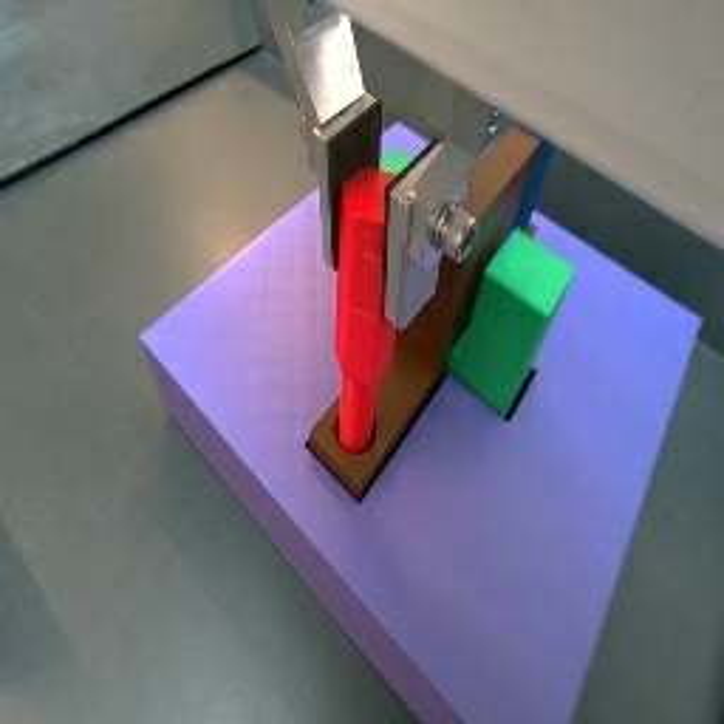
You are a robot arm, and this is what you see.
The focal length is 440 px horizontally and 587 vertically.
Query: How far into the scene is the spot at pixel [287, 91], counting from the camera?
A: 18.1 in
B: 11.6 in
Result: A
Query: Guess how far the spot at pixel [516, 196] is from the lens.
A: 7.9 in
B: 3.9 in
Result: A
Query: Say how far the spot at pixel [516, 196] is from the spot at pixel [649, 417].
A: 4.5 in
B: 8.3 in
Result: A
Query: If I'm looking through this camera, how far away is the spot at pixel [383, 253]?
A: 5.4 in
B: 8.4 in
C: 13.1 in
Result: A
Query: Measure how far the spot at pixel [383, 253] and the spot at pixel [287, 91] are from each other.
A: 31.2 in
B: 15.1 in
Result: B
